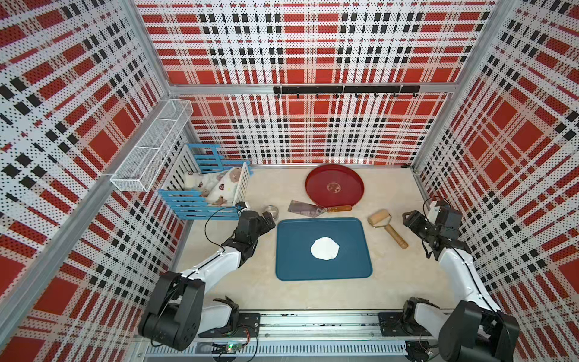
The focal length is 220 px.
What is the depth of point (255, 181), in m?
1.169
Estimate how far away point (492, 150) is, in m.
0.777
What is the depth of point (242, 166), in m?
1.102
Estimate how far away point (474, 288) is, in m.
0.454
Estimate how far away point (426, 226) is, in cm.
72.5
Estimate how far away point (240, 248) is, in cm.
64.2
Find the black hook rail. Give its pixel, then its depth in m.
(394, 90), 0.905 m
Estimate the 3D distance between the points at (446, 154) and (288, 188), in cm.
76.6
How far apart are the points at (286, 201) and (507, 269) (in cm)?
86.2
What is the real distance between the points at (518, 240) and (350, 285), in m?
0.553
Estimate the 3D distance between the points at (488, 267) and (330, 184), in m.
0.699
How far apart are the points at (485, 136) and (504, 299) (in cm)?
56.6
